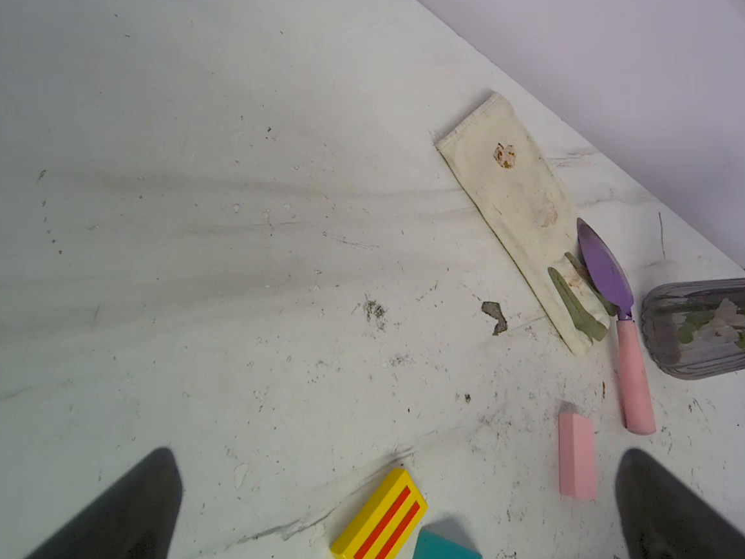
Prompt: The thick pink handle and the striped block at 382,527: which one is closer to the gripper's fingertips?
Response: the striped block

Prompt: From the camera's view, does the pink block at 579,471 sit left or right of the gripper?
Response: right

